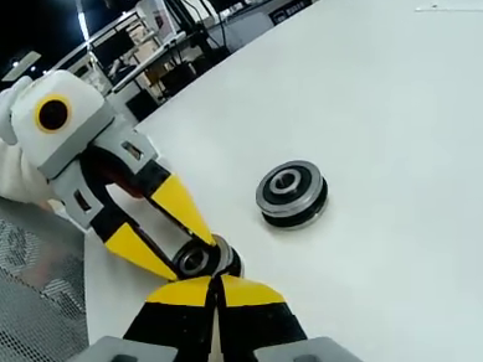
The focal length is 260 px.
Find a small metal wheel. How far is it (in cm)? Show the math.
Location: (293, 192)
Edges: (260, 211), (324, 180)
Apparent size = √((324 − 260)² + (211 − 180)²) = 71 px
Physical size ≈ 4.0 cm
Depth = focal length × physical size ÷ apparent size = 260 × 4.0 ÷ 71 = 14.6 cm
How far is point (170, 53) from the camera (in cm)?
74.2
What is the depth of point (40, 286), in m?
0.200
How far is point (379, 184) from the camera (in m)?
0.127
